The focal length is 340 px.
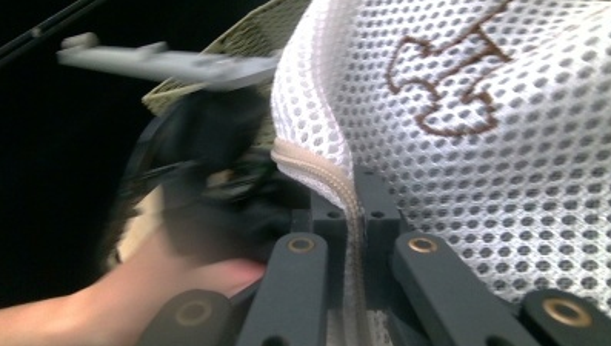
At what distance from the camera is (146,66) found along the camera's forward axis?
0.429 ft

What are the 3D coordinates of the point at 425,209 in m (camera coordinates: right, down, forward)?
(0.045, 0.014, 0.124)

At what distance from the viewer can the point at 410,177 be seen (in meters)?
0.13

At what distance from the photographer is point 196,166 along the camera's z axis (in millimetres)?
146

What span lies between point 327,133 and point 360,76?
0.215 ft

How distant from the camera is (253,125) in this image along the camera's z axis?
0.485 feet

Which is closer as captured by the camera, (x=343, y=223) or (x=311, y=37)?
(x=343, y=223)

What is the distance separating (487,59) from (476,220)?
58 mm

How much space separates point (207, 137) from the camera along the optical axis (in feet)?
0.45

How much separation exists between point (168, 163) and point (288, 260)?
0.11 metres

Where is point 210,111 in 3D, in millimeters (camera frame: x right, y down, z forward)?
(-37, -24, 131)

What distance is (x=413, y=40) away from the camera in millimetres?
140

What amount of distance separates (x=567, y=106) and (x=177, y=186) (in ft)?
0.47

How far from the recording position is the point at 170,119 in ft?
0.47

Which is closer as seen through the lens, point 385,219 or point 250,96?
point 385,219

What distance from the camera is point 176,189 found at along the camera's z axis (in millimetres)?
146

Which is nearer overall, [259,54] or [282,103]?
[282,103]

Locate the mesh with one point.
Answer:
[465, 142]
